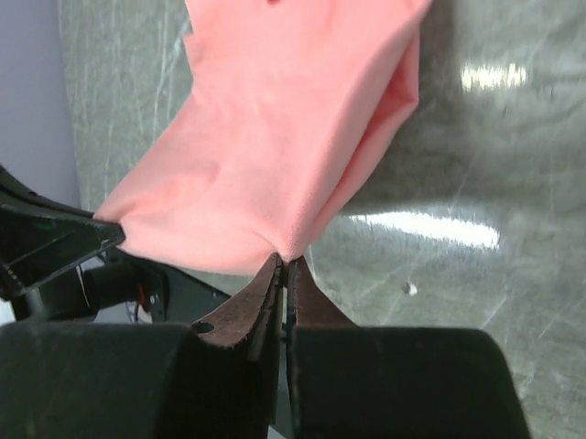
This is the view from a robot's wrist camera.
1. In this picture, how far from the camera is the point at column 361, row 425? A rough figure will do.
3 cm.
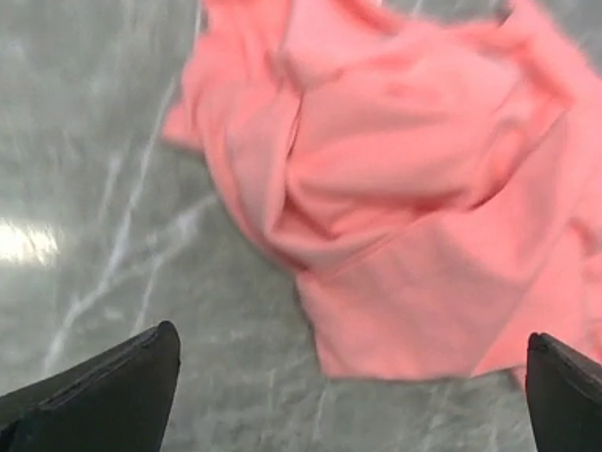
2. In this picture, how far from the camera is the point at column 200, row 251?
a) 52 cm
b) 32 cm
b) 32 cm
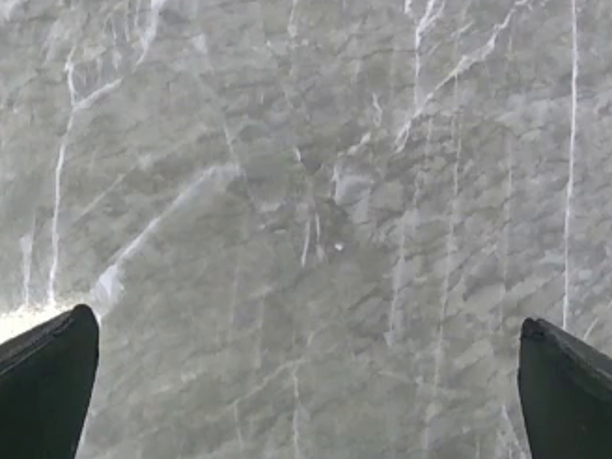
3. In this picture, how far from the camera is the point at column 137, row 150?
a) 39 cm
b) 25 cm
a) 39 cm
